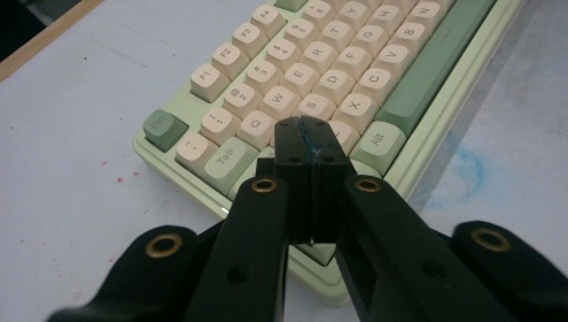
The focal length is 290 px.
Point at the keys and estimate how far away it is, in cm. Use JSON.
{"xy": [315, 106], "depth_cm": 14.7}
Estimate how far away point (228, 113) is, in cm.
15.3
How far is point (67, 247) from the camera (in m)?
0.176
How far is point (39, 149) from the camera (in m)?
0.230
